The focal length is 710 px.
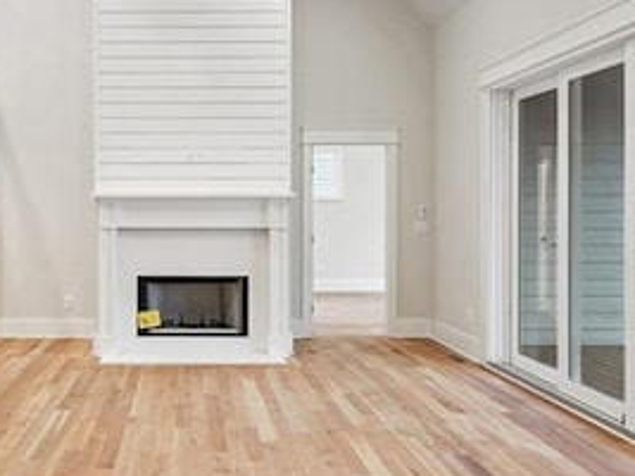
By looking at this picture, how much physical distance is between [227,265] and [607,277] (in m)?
2.79

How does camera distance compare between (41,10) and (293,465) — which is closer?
(293,465)

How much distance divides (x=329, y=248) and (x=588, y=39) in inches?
256

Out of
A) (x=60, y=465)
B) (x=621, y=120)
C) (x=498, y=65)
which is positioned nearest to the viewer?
(x=60, y=465)

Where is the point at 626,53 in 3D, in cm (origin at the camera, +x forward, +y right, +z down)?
(412, 162, -101)

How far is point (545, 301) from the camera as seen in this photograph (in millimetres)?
5355

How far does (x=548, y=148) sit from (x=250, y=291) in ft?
8.13

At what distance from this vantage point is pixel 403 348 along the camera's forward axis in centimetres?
647

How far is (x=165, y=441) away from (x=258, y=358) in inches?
84.1

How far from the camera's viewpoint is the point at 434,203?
7.01 m

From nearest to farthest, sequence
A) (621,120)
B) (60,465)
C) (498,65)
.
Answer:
1. (60,465)
2. (621,120)
3. (498,65)

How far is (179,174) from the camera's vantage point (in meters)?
5.80

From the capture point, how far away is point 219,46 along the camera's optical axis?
5832mm

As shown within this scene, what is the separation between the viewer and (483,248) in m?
5.91

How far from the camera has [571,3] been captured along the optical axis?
14.9 feet

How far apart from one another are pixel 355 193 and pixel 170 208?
5199 mm

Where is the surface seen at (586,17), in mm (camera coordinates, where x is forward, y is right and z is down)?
(4357, 1508, -1283)

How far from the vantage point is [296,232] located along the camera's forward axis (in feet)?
22.4

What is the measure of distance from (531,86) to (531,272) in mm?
1352

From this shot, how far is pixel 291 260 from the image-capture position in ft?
22.1

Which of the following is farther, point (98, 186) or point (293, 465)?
point (98, 186)

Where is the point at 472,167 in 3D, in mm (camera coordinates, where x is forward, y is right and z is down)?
(6142, 1222, -595)

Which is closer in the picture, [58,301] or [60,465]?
[60,465]
